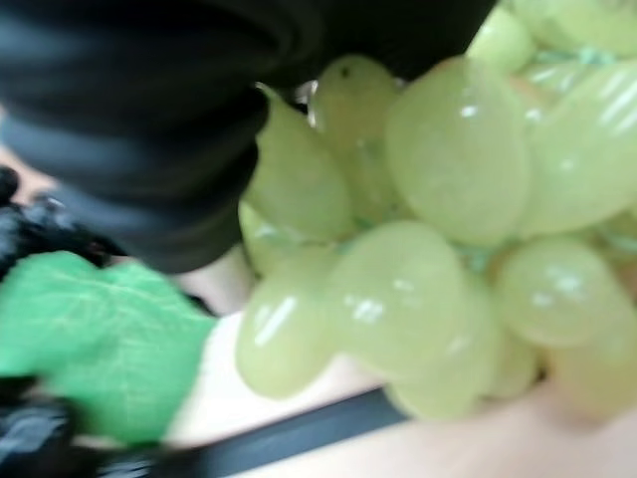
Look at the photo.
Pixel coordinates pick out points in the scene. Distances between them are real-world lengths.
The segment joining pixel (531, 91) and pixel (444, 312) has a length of 2.5 in.
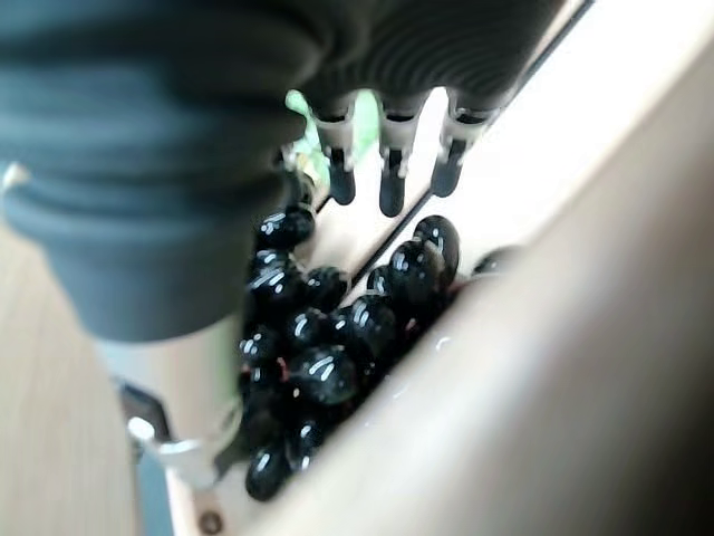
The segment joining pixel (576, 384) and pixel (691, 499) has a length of 1.0 in.
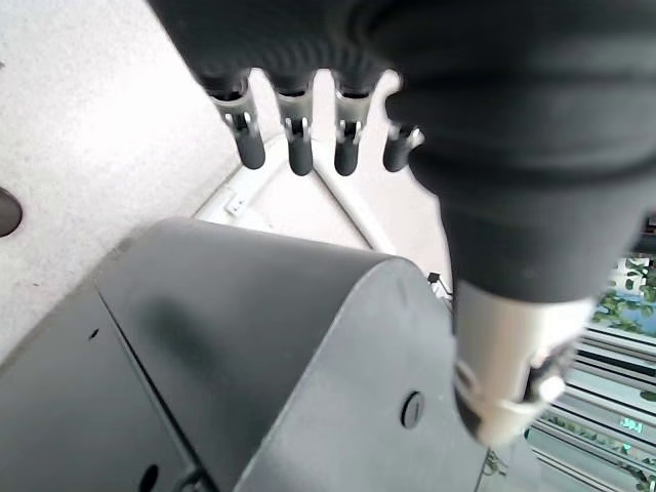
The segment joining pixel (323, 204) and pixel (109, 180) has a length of 15.3 in.
